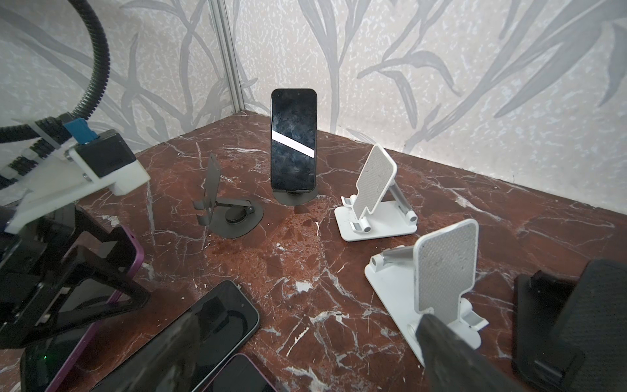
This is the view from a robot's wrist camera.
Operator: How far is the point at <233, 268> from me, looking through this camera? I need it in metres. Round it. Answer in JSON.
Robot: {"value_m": 0.29}
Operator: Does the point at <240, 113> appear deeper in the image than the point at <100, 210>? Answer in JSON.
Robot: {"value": true}
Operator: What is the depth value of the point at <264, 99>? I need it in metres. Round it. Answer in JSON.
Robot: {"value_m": 0.73}
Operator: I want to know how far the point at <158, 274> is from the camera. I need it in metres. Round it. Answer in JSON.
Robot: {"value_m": 0.28}
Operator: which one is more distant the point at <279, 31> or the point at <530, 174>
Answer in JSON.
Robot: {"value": "point at <279, 31>"}
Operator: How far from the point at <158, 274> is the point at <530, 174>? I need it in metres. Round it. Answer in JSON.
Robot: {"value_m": 0.63}
